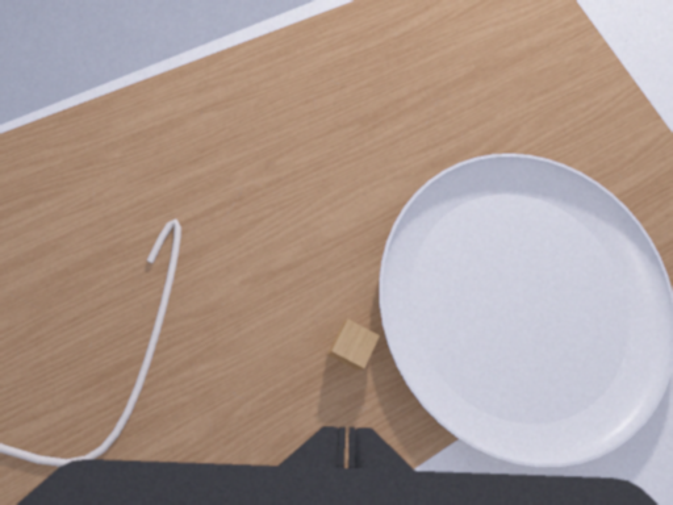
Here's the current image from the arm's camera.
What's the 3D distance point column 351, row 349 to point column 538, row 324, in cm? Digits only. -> 14.0
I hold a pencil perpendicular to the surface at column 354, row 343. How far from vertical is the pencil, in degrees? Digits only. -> 0
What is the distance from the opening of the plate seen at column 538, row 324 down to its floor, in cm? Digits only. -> 1.6
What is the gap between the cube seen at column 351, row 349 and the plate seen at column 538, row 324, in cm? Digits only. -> 0.5
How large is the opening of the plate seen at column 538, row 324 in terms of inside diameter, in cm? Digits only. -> 21.0
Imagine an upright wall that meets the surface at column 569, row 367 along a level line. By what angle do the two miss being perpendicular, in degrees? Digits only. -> 0
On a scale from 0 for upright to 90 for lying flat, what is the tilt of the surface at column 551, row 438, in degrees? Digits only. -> 69
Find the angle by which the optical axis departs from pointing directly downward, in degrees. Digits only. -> 18
